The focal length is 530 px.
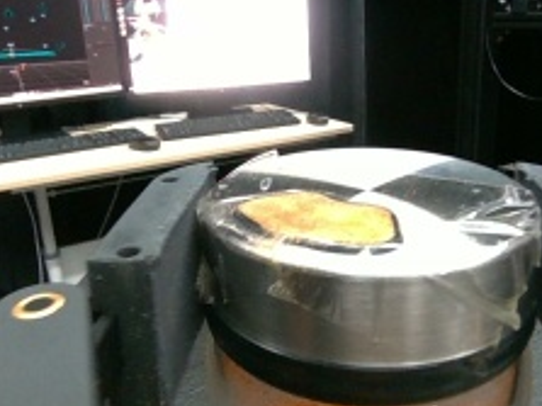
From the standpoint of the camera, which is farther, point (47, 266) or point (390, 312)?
point (47, 266)

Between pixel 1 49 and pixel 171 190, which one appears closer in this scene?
pixel 171 190

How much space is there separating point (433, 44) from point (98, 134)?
1.02m

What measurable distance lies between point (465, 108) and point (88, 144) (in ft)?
3.45

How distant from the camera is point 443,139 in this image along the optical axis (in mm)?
1409

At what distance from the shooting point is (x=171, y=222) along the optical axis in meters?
0.09

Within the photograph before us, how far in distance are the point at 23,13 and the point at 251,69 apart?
73.5cm

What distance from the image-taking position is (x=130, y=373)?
80 mm

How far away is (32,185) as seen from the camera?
1.30 metres

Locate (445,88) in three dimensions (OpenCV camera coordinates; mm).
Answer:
(465, -304, 1355)

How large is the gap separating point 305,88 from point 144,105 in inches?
26.57

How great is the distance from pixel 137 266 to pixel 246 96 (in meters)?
2.06

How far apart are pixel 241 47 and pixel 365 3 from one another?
57.7cm

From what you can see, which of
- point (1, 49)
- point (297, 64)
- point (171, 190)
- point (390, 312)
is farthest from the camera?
point (297, 64)

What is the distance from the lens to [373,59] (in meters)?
1.45

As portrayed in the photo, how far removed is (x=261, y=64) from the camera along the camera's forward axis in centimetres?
188.7

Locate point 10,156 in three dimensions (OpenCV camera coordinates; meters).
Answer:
(-0.694, -0.126, 1.455)

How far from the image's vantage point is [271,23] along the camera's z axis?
1.85m

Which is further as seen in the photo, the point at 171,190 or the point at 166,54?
the point at 166,54

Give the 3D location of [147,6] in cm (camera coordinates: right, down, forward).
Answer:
(-40.5, -64.8, 172.4)

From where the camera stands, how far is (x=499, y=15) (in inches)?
48.05

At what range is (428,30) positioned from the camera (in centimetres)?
132.9

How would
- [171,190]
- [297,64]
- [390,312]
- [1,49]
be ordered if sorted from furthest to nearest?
1. [297,64]
2. [1,49]
3. [171,190]
4. [390,312]
